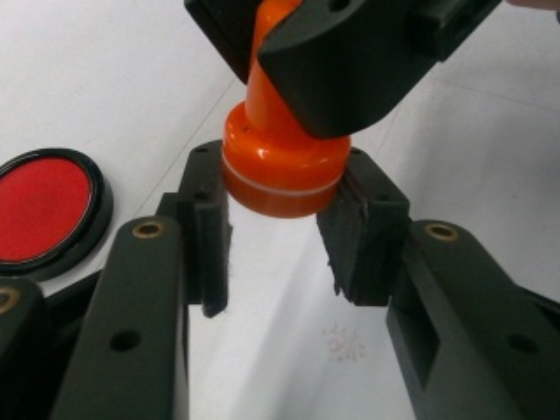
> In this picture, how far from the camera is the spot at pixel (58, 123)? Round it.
~21 cm.
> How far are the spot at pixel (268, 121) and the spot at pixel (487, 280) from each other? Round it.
~5 cm.
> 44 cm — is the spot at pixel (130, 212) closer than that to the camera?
Yes.
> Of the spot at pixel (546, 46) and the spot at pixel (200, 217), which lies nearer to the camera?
The spot at pixel (200, 217).
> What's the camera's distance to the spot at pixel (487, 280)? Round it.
~7 cm.
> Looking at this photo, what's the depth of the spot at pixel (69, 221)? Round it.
~16 cm.
